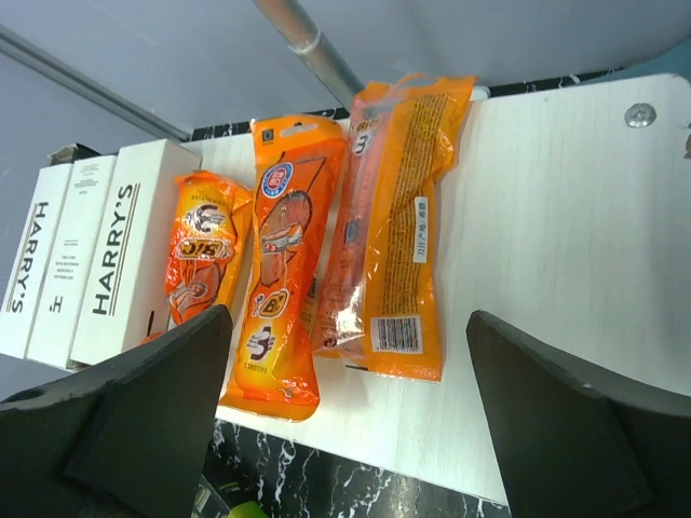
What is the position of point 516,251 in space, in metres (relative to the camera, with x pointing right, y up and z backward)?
(0.080, 0.006, -0.201)

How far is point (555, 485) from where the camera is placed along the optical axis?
3.32 inches

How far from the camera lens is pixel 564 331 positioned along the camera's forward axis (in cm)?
18.4

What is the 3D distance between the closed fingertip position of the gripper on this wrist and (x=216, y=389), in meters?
0.048

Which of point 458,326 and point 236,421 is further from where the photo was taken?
point 236,421

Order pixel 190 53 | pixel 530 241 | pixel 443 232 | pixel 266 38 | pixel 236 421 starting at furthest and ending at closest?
pixel 190 53 → pixel 266 38 → pixel 236 421 → pixel 443 232 → pixel 530 241

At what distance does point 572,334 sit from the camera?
0.598 feet

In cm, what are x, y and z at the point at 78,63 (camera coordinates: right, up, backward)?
(-45.6, 33.7, -70.2)

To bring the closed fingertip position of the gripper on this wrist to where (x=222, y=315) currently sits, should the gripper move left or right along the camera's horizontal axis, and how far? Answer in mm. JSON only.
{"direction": "left", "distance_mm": 41}

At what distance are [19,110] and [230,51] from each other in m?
0.373

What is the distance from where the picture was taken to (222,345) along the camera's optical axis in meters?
0.142

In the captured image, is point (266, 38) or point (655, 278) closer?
point (655, 278)

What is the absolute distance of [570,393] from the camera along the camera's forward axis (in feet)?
0.256

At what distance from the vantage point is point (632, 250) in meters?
0.179

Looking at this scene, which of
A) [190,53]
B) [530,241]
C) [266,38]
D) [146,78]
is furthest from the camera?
[146,78]

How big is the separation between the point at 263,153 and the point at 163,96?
2.079 feet

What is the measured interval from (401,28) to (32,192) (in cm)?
64.7

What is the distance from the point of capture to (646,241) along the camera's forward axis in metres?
0.178

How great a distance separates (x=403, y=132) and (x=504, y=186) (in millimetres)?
58

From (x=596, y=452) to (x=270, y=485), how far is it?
0.658 m

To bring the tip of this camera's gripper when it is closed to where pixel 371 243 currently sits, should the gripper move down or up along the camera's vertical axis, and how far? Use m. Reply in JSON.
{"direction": "up", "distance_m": 0.029}

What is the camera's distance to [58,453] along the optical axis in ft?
0.207

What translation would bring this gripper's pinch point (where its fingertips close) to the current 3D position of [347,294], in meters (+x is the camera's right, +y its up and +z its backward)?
(0.000, 0.004, -0.066)

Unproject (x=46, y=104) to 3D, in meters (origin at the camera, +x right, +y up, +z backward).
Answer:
(-0.514, 0.271, -0.709)

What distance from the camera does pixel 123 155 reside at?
1.051ft

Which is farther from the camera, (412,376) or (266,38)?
(266,38)

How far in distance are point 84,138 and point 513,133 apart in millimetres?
807
